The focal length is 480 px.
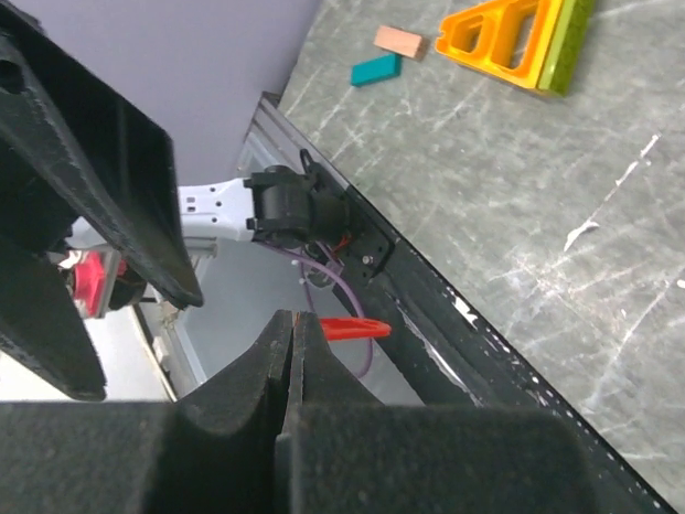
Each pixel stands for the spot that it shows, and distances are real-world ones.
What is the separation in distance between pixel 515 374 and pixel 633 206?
18.0 cm

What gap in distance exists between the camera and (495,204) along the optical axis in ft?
1.593

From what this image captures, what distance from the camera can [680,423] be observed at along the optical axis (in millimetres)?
369

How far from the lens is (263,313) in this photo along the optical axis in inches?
30.75

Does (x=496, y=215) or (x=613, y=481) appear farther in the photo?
(x=496, y=215)

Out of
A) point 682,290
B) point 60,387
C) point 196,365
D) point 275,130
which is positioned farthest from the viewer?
point 196,365

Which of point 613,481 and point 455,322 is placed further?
point 455,322

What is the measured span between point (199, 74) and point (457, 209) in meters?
0.458

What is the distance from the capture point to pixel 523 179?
466 mm

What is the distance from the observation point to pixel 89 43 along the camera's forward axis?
2.006 ft

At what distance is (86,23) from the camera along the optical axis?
594 millimetres

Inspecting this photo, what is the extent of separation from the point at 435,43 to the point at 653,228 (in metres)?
0.277

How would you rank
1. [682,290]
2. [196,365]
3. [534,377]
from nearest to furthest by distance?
[682,290], [534,377], [196,365]

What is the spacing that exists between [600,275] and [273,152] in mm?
525

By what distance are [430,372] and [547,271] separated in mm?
166

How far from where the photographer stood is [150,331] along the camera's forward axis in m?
3.192

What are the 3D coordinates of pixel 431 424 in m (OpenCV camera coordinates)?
(0.006, 0.011, 0.033)

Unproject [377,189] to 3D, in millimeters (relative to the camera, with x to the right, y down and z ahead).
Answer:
(43, -85, 606)

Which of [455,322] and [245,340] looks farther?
[245,340]

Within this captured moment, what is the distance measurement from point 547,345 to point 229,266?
0.582m

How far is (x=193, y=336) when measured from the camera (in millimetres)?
969

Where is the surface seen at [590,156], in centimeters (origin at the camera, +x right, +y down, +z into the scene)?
(21.3, -8.7, 42.2)

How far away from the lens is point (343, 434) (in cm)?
3.2
